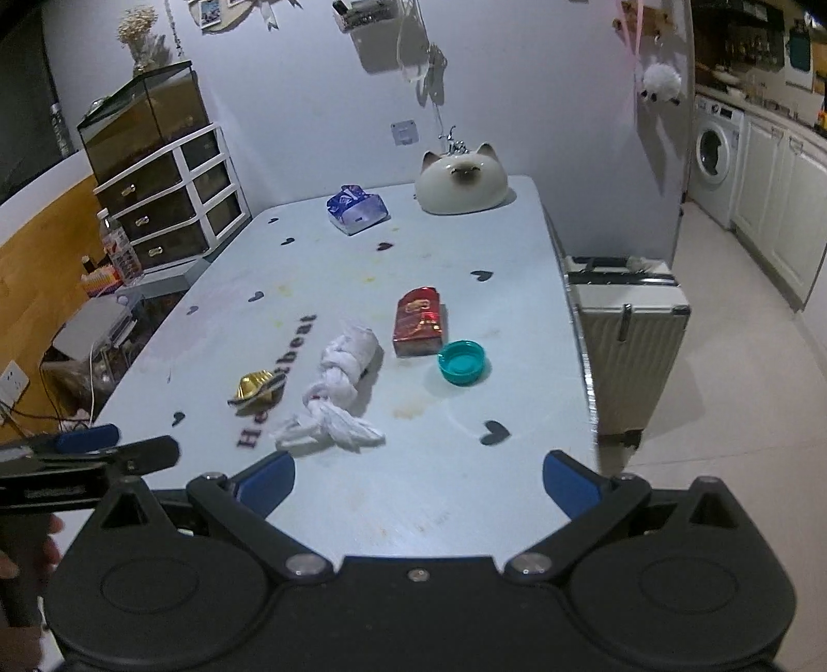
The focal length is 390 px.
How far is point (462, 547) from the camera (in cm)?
27.3
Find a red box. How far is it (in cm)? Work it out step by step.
Position in the image: (417, 327)
Endpoints: (395, 323), (441, 319)
Size in pixels = √((441 - 395)² + (323 - 319)²) = 46 px
Physical size ≈ 5.3 cm
Depth = focal length × physical size / size in pixels = 390 × 5.3 / 46 = 44.9 cm
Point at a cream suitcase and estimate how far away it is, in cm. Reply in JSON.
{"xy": [633, 309], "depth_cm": 73.0}
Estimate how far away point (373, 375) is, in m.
0.424
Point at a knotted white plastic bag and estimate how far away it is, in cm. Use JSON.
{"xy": [328, 400], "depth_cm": 36.6}
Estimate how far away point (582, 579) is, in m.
0.049
